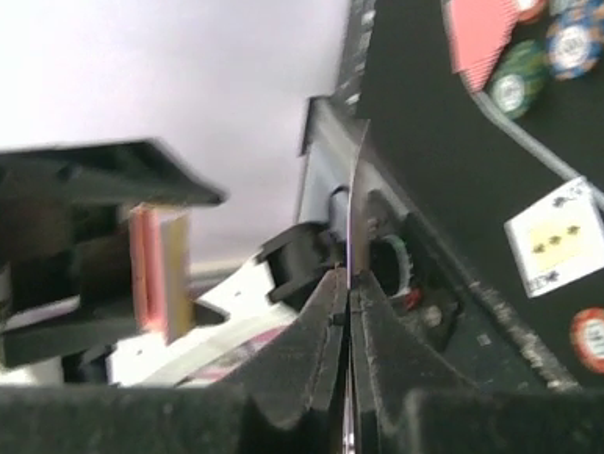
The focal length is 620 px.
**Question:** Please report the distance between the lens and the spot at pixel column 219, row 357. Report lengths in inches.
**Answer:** 25.5

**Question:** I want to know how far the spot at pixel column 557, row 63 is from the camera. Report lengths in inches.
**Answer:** 15.4

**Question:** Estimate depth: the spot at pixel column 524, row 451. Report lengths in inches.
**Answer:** 1.2

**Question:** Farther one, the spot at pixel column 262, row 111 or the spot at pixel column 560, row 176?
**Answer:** spot at pixel column 262, row 111

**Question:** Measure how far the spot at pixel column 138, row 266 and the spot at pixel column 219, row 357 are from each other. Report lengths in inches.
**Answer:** 13.1

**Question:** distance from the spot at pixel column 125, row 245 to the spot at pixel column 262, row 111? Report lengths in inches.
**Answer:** 20.1

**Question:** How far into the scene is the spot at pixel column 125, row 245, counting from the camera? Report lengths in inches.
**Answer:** 14.4

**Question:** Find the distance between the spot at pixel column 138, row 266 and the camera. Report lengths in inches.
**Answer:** 13.2

